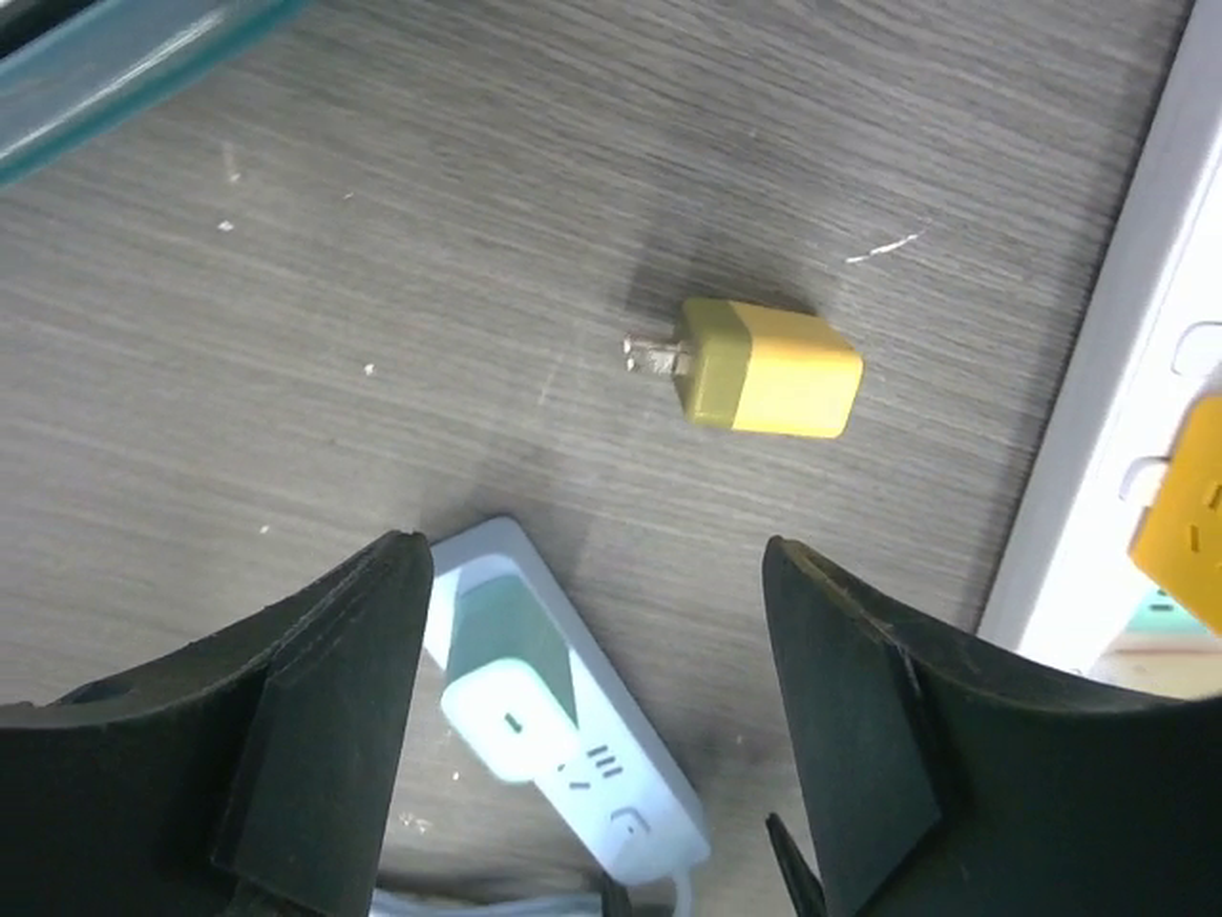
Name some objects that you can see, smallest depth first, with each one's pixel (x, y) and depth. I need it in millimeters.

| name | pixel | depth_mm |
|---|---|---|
| clear blue plastic container | [71, 71] | 122 |
| yellow block | [802, 377] | 195 |
| white plug adapter | [508, 692] | 203 |
| white power strip | [1066, 587] | 244 |
| white power strip | [623, 793] | 286 |

